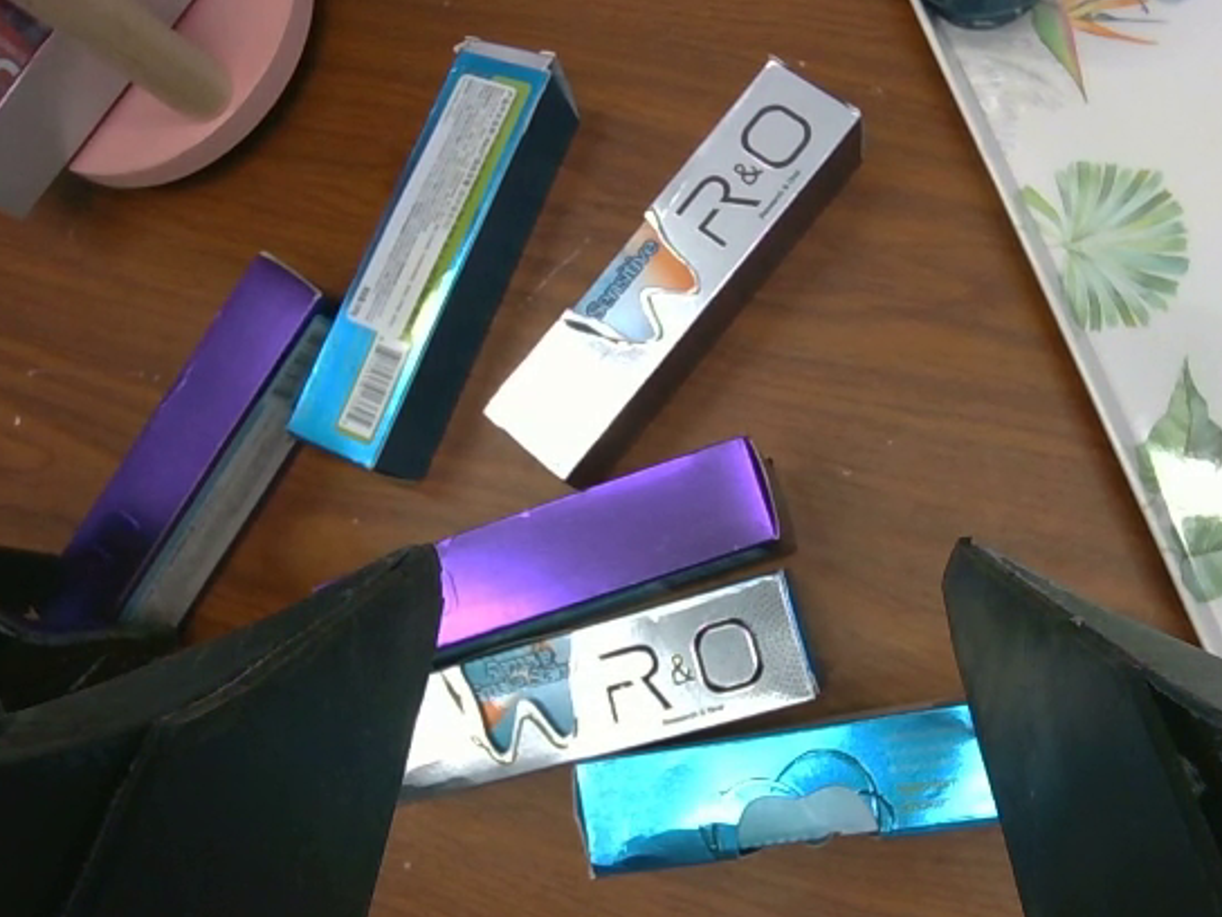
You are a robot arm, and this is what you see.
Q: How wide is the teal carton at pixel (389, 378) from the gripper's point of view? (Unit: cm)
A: I'd say 6 centimetres.
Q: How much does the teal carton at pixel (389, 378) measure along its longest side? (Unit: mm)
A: 189 millimetres.
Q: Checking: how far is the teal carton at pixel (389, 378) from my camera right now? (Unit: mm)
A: I'd estimate 369 millimetres.
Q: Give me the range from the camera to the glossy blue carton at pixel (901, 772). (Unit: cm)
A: 30 centimetres from the camera.
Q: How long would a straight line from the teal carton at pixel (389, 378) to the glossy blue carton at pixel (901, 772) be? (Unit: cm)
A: Best guess: 25 centimetres.
